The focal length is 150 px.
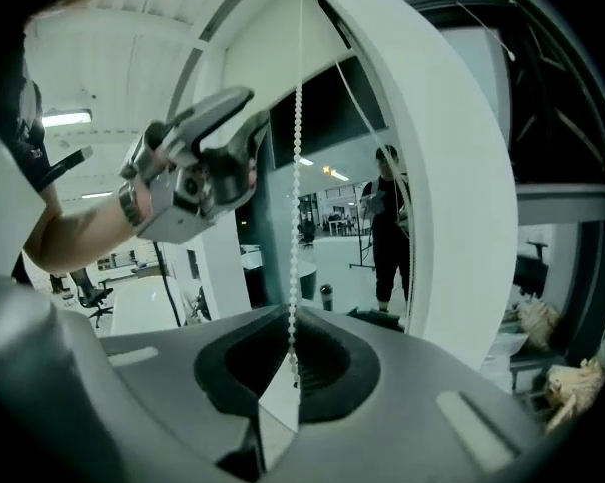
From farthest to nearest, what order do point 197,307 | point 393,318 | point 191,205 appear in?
point 197,307, point 393,318, point 191,205

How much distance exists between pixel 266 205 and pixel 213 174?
31.27 inches

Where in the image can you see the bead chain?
(296, 184)

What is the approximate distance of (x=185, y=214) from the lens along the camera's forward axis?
0.395 feet

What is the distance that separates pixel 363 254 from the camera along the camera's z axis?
2690 mm

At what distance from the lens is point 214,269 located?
63.1 centimetres

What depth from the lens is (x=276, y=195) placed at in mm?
926

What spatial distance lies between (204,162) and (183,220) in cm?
6.5

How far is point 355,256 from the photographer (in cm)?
275.7

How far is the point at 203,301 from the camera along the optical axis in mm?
919

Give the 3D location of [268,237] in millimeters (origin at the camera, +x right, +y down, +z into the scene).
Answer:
(-219, -28, 938)

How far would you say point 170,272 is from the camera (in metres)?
1.73

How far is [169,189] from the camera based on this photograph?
10.6cm

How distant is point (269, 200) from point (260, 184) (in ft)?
0.44

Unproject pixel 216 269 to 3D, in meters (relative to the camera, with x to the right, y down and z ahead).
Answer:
(-0.402, 0.137, 0.638)

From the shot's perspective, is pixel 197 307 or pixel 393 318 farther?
pixel 197 307

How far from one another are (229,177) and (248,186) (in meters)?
0.02

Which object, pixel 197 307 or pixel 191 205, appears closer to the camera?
pixel 191 205
